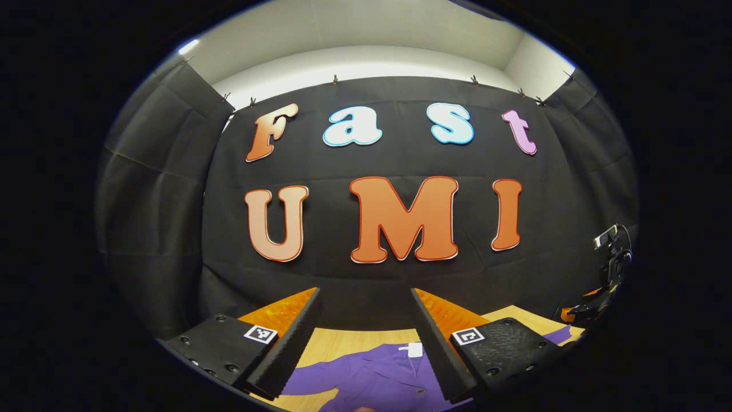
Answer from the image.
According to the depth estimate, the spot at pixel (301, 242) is 66 cm from the camera.
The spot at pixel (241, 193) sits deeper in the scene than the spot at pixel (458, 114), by 12 cm.
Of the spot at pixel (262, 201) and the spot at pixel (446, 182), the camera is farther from the spot at pixel (262, 201).
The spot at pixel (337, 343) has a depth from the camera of 57 cm.
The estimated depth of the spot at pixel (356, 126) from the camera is 69 cm.
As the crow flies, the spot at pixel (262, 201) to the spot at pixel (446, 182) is 75 cm.
